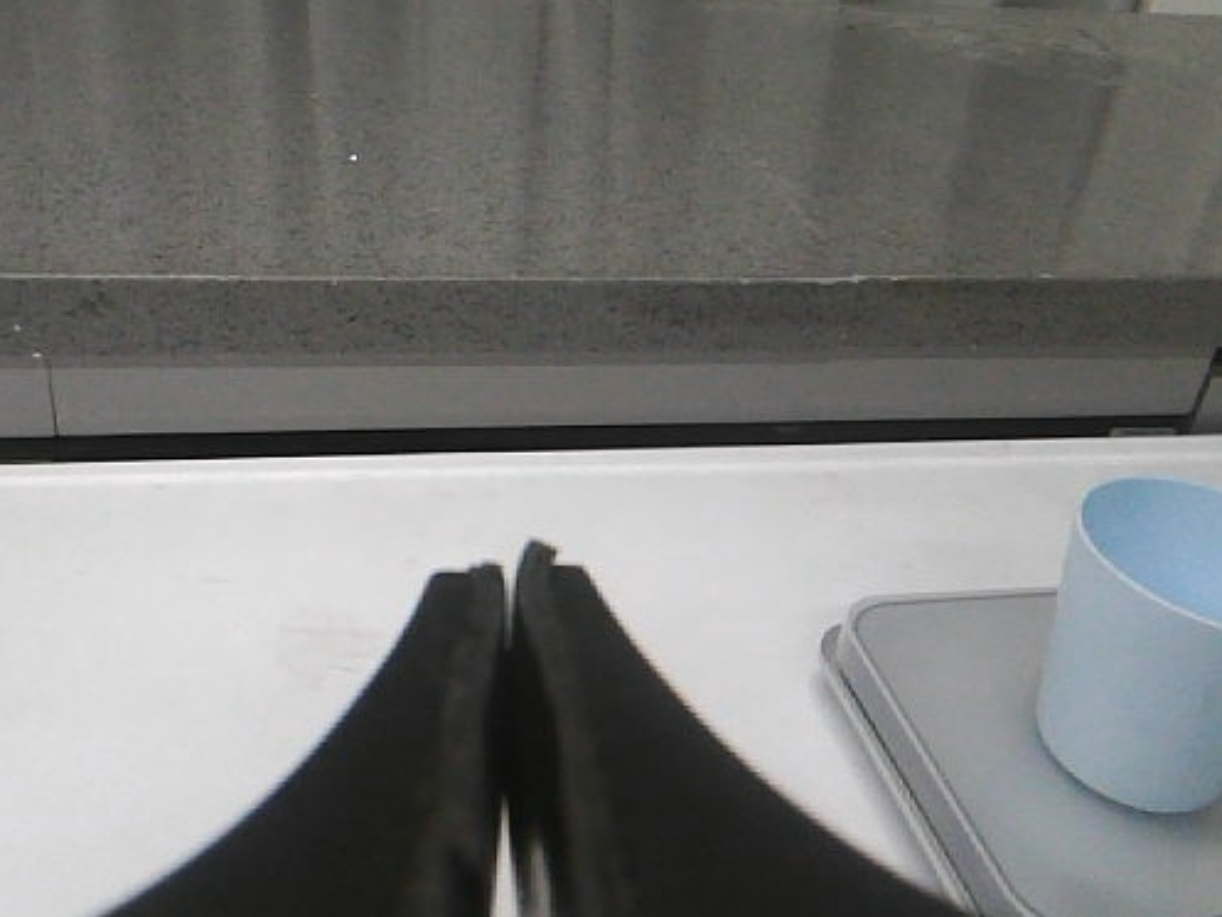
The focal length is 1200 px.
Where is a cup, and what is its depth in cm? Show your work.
Pixel: (1169, 662)
Edge pixels: (1141, 807), (1205, 488)
Size in the image = sqrt((1205 - 1141)^2 + (807 - 488)^2) = 325 px
Physical size ≈ 10.0 cm
Depth = focal length * physical size / size in the image = 1200 * 10.0 / 325 = 36.9 cm
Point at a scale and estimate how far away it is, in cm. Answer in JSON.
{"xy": [1161, 913], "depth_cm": 34.3}
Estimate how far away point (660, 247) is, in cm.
59.0
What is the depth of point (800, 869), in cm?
6.8
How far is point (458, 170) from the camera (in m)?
0.665
